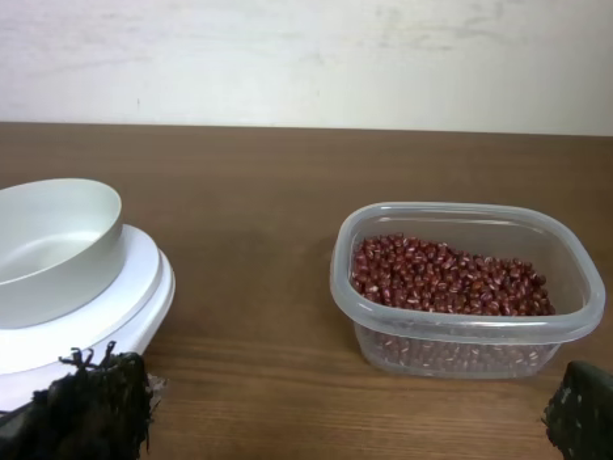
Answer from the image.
side-to-side offset of the white scale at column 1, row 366 from fingertips
(in centimetres) Roughly is fine.
Answer: Left 21 cm.
How far must the end effector move forward until its tips are level with the white scale? (in centimetres) Roughly is fine.
Answer: 12 cm.
